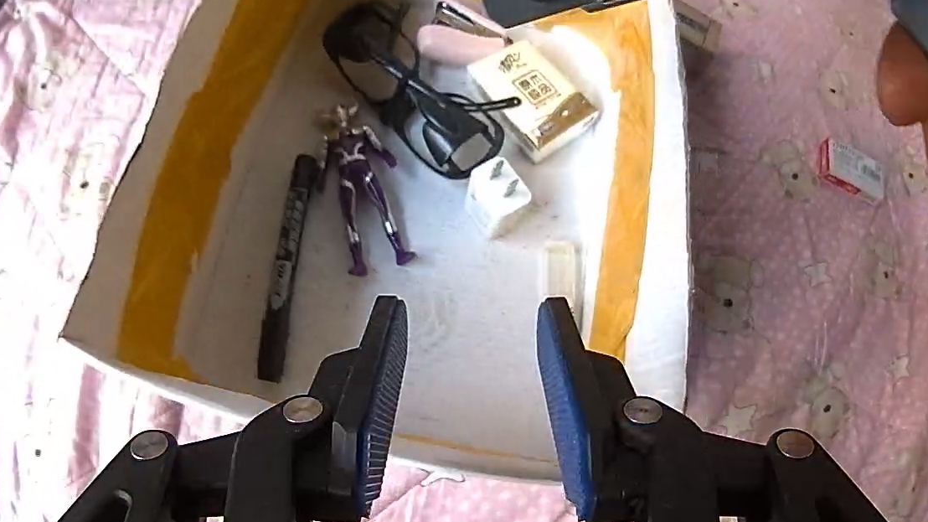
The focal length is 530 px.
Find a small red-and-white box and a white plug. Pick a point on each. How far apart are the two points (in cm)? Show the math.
Small red-and-white box: at (851, 168), depth ≈ 35.7 cm
White plug: at (503, 202), depth ≈ 28.7 cm
Offset in the image plane ≈ 30.7 cm
Depth offset = 35.7 − 28.7 = 7.0 cm
Straight-line distance = √(offset in the image plane² + depth offset²) = √(30.7² + 7.0²) = 31.5 cm
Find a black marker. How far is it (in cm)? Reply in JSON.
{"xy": [286, 269], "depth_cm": 27.3}
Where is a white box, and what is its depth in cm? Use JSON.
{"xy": [667, 160], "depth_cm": 22.9}
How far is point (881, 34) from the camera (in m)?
0.47
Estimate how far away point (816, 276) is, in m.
0.32
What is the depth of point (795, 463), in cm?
6.0
